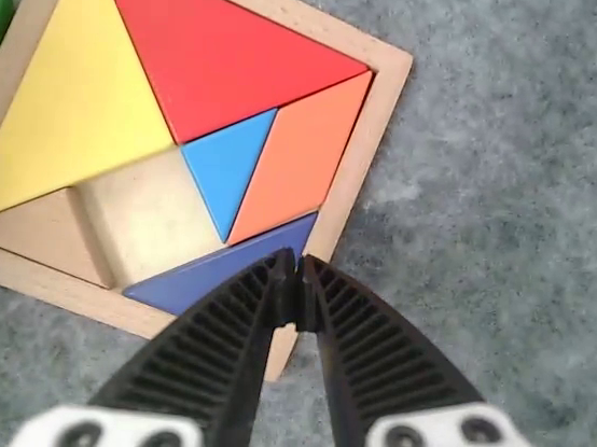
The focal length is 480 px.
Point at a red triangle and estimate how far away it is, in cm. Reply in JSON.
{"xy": [221, 65], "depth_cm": 15.7}
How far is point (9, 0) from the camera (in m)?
0.153
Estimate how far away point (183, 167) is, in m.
0.163
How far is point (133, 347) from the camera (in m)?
0.164
